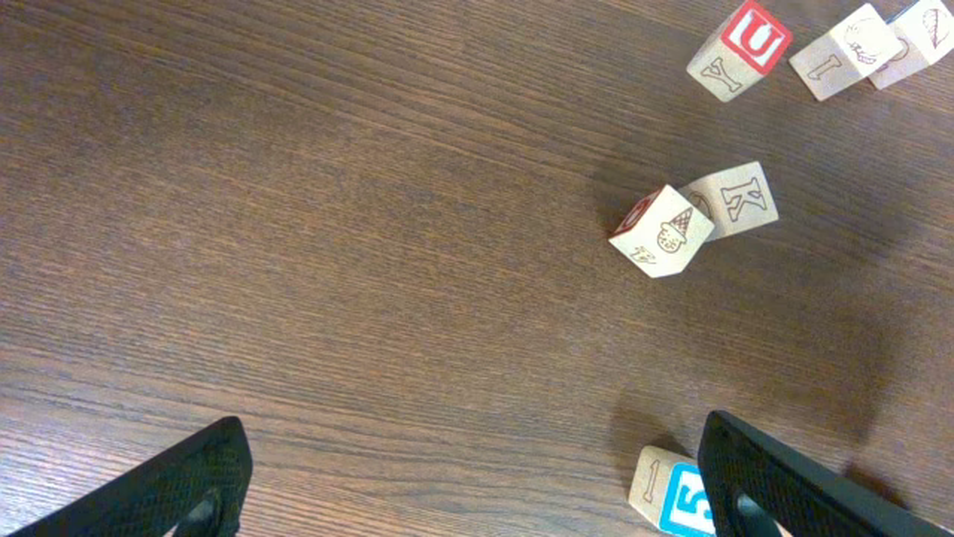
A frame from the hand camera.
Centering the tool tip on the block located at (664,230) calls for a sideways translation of 8.6 centimetres right.
